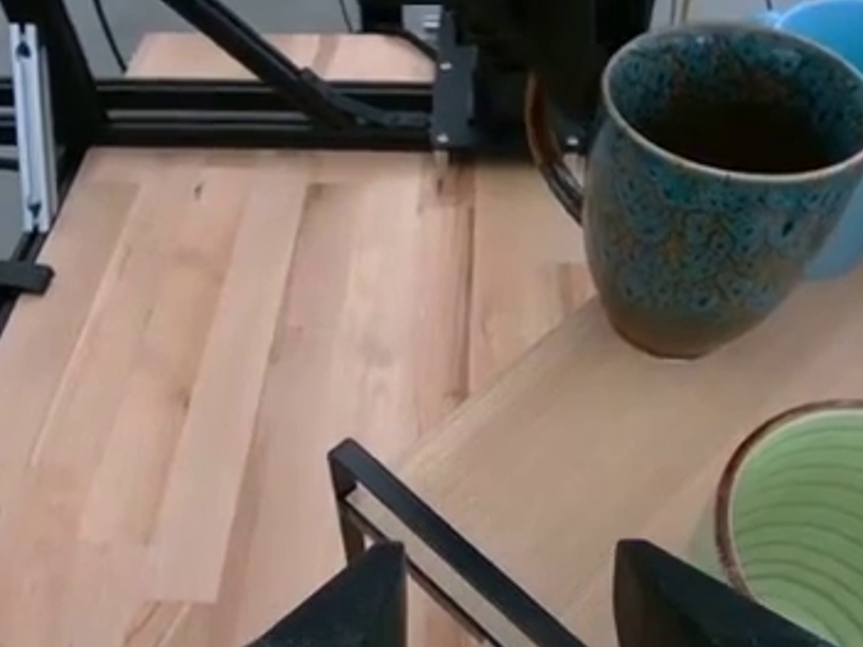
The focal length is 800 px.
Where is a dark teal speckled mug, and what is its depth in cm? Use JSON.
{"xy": [736, 136], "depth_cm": 32.9}
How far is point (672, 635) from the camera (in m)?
0.085
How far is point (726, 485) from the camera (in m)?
0.200
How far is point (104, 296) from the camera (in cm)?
58.7
